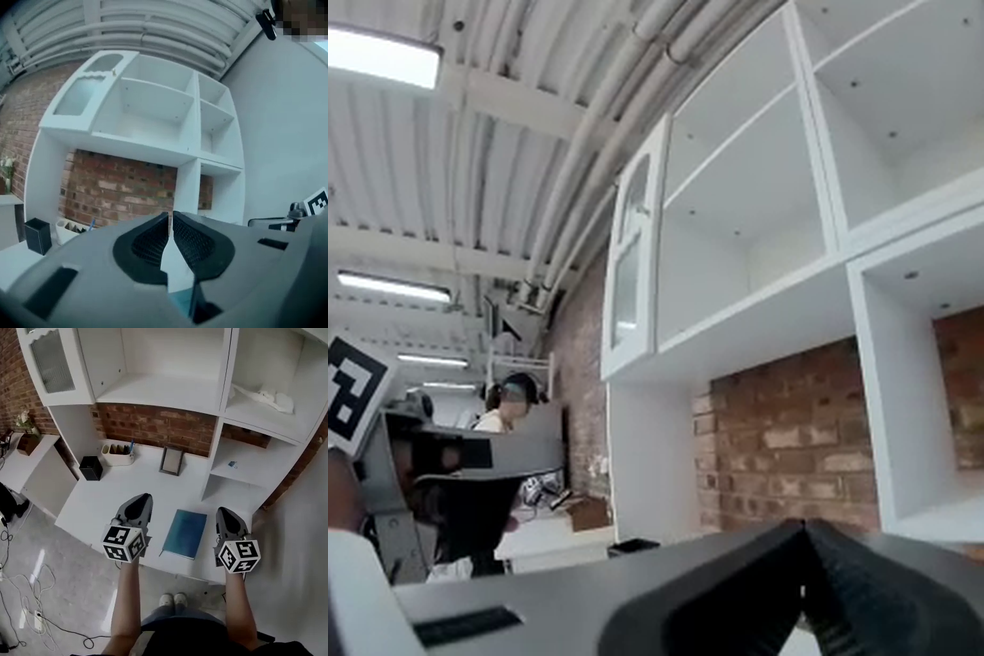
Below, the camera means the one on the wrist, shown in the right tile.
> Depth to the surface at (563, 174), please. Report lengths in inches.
Roughly 72.0 in.
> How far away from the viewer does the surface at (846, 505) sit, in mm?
The surface at (846, 505) sits about 486 mm away.
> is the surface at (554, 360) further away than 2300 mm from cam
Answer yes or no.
Yes.
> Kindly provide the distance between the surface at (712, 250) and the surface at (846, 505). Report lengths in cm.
Roughly 62.8 cm.
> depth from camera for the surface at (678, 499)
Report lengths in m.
Roughly 0.809 m.
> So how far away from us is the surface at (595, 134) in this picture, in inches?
Roughly 70.8 in.
